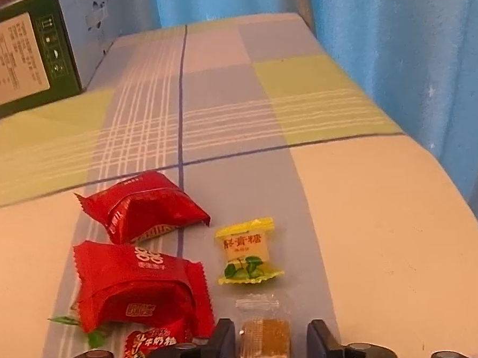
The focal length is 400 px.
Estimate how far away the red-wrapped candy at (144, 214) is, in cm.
22.5
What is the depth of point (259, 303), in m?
0.191
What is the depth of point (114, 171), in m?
0.277
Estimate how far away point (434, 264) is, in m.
0.197
